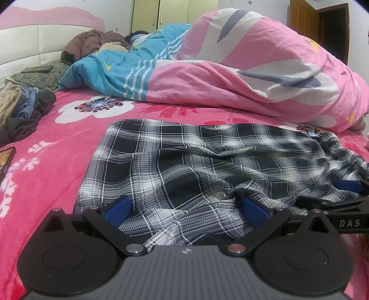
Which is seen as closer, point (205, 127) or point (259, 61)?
point (205, 127)

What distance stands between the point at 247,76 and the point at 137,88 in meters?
0.299

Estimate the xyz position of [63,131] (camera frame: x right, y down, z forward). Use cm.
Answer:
(-24.1, -5.2, 27.6)

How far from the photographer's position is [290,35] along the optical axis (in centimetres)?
33.3

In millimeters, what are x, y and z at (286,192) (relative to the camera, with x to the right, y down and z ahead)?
(122, 41, 179)

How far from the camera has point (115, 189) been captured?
0.158 meters

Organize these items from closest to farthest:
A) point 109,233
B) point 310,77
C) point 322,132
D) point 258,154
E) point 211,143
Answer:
point 109,233, point 258,154, point 211,143, point 310,77, point 322,132

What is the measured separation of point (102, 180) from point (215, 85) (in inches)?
14.90

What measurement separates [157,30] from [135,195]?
0.975m

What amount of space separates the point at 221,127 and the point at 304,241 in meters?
0.263

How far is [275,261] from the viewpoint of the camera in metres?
0.047

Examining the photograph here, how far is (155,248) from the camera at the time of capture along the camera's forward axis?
60mm

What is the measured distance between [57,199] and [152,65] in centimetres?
44.5

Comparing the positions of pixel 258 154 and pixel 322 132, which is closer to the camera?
pixel 258 154

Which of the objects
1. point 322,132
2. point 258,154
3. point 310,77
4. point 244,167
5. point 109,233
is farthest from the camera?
point 322,132

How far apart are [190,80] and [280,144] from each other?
27.9cm

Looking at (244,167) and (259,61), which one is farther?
(259,61)

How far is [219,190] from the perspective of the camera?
0.157 m

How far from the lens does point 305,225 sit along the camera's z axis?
66 millimetres

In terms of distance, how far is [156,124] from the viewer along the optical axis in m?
0.287

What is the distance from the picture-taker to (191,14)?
1499 mm

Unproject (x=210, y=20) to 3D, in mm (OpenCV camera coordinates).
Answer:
(81, -431, 411)

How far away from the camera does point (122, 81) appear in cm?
44.3
